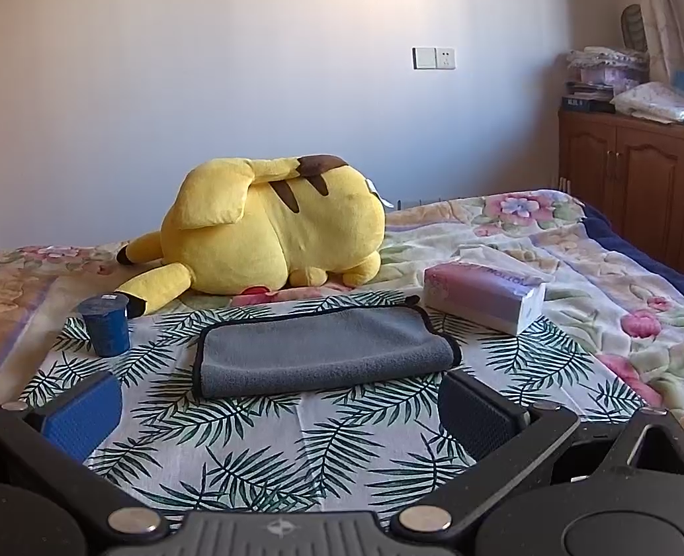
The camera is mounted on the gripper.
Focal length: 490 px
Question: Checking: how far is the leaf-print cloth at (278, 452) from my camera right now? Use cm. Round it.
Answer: 41 cm

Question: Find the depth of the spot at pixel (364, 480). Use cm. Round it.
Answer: 38 cm

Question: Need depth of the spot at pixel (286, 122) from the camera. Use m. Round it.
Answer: 1.70 m

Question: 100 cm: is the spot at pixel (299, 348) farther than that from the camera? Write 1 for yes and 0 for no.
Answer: 0

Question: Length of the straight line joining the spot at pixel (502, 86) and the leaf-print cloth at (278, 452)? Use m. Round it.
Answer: 1.79 m

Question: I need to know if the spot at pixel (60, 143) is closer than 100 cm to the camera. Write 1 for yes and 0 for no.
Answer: 0

